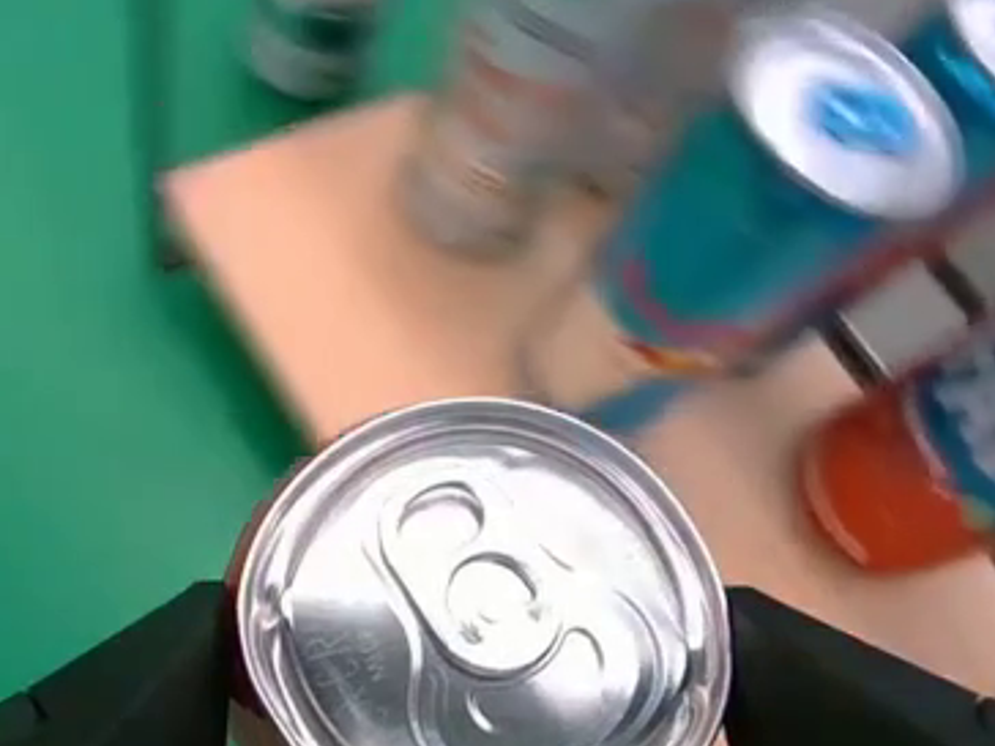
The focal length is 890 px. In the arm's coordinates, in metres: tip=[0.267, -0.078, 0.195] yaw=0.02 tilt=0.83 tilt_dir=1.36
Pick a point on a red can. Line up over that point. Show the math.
Red can: at (482, 632)
Spot straight below the gripper: (481, 624)
Error right in the picture: about -0.005 m
Error up in the picture: about -0.005 m
Picture right, in the arm's axes = (cos(yaw), sin(yaw)) = (cos(0.02), sin(0.02)) = (1.000, 0.020)
Picture up, in the arm's axes = (-sin(yaw), cos(yaw)) = (-0.020, 1.000)
Move = error right * picture right + error up * picture up = -0.005 * (1.000, 0.020) + (-0.005) * (-0.020, 1.000) = (-0.005, -0.005) m
Goal = tip + move = (0.267, -0.078) + (-0.005, -0.005) = (0.262, -0.083) m
Length of the move = sqrt((-0.005)^2 + (-0.005)^2) = 0.007 m
Lined up before the move (within 0.02 m)? 0.007 < 0.02, so yes
